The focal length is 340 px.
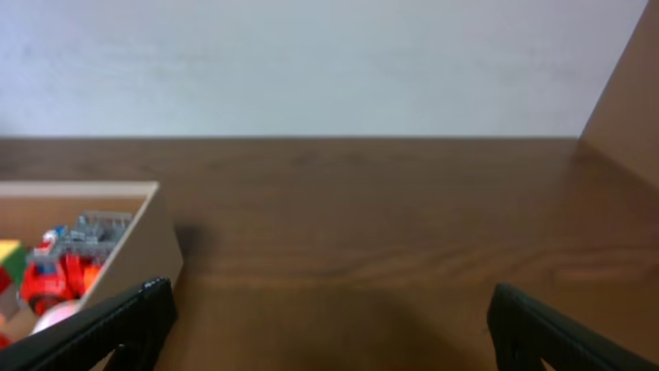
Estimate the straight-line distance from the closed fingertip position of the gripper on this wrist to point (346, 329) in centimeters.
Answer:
22.3

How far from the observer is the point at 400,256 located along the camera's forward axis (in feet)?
1.224

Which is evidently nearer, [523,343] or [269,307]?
[523,343]

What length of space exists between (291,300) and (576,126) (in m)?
0.652

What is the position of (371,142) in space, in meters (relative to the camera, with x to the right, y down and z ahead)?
(0.081, -0.076, 0.610)

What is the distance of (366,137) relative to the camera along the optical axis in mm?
626

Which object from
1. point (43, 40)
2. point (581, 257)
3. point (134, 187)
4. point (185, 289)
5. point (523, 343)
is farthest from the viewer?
point (43, 40)

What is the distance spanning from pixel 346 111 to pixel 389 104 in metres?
0.078

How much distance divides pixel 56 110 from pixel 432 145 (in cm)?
66.1

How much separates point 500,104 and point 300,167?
0.390m

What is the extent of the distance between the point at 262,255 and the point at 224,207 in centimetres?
10.5

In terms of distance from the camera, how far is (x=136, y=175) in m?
0.497

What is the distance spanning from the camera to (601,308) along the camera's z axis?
0.321 metres

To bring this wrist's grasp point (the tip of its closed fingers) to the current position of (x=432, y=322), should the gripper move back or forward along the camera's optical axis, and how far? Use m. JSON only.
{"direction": "forward", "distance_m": 0.210}

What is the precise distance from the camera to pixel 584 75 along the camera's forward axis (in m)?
0.587

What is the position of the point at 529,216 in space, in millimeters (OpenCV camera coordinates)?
(269, 43, 439)

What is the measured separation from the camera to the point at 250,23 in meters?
0.508

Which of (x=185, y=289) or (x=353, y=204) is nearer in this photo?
(x=185, y=289)

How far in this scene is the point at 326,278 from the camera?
1.125ft

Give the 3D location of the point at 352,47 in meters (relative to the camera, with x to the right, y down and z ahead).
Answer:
(0.042, -0.220, 0.538)

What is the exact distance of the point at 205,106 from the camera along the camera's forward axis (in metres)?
0.578

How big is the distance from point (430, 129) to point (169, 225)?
0.488 m

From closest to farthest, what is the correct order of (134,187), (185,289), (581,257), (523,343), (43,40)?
(523,343), (134,187), (185,289), (581,257), (43,40)

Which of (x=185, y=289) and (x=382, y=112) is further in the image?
(x=382, y=112)

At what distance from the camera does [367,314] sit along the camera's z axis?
309 mm

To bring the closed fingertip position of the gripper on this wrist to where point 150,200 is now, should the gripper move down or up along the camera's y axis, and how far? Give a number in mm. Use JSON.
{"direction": "up", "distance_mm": 21}

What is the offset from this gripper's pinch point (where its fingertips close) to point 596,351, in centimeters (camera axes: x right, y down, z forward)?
(4.9, -0.5, -3.5)
